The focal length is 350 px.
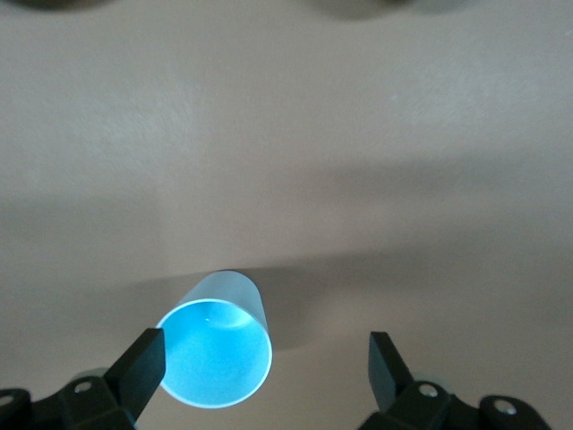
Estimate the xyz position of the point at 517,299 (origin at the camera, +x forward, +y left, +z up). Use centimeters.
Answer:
(31.1, -20.6, -7.3)

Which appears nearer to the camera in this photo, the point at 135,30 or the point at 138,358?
the point at 138,358

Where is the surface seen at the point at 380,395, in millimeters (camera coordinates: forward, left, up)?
(130, -34, -66)

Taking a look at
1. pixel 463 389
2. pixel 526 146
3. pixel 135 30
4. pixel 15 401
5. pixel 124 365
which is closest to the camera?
pixel 15 401

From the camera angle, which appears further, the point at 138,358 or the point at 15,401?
the point at 138,358

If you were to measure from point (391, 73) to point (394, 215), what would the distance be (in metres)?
0.113

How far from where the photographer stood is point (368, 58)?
0.873 feet

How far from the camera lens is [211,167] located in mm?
277

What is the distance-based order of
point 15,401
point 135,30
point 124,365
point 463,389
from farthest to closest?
point 463,389 > point 135,30 > point 124,365 > point 15,401

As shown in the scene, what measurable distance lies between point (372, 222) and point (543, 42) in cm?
19.3

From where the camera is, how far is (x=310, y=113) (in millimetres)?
272

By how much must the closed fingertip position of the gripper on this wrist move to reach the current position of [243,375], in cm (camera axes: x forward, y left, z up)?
(8.0, 2.2, -4.9)

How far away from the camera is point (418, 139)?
280 millimetres

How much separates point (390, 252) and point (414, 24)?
18.0cm

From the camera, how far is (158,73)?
0.262 m

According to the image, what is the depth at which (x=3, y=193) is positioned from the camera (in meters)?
0.274

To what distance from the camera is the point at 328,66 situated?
26.6 centimetres

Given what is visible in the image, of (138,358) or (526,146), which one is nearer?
(138,358)

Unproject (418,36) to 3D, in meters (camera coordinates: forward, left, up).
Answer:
(0.265, -0.099, 0.140)

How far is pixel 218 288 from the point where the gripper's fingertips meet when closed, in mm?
87

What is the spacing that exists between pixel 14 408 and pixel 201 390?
15.8 cm

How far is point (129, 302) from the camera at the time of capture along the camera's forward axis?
296 millimetres

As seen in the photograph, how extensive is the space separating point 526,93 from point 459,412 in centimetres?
27.4

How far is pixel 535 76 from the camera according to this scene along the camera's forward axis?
0.899 feet

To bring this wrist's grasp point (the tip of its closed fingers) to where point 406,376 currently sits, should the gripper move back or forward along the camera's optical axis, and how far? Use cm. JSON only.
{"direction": "back", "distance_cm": 4.9}

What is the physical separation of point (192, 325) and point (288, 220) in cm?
11.5

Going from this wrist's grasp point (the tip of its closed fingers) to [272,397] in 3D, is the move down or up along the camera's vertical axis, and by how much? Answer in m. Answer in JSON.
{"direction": "down", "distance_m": 0.103}
